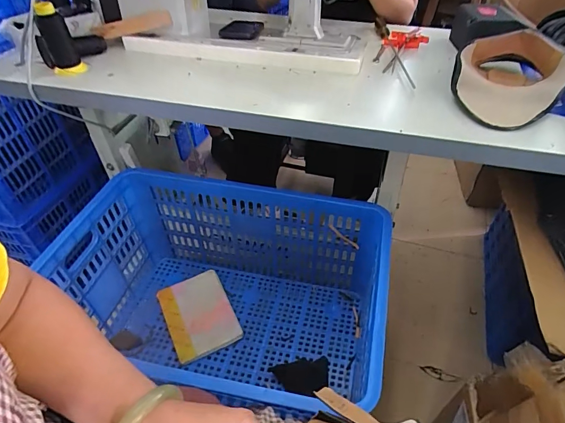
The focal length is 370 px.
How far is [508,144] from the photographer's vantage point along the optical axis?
57.9 cm

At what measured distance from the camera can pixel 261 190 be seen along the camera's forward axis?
2.557ft

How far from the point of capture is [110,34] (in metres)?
0.885

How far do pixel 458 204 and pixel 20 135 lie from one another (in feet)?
4.907

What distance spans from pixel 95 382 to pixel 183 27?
792 mm

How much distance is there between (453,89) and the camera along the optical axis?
0.688m

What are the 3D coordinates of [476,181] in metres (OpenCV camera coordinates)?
(0.771, -0.119, 1.441)

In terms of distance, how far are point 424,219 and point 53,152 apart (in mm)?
1293

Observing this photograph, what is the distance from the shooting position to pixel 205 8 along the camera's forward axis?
982 millimetres

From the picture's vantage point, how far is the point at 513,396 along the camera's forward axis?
57.3 centimetres

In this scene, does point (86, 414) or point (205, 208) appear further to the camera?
point (205, 208)

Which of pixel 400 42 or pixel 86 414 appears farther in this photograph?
pixel 400 42

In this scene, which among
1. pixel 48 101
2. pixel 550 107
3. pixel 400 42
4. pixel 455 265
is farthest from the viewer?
pixel 455 265

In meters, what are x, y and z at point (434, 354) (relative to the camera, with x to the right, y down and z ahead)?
(0.461, 0.434, 1.083)

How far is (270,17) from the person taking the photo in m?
0.997

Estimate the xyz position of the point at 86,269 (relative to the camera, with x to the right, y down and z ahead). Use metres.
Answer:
(-0.391, 0.119, 0.764)

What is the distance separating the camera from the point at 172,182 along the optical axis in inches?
32.39

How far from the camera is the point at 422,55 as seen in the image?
0.861 m

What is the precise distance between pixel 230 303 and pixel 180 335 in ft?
0.425

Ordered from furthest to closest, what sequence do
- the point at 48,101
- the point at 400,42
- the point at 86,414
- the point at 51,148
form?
the point at 51,148
the point at 400,42
the point at 48,101
the point at 86,414

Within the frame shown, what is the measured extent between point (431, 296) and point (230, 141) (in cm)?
109.4

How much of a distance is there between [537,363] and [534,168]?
30.3cm
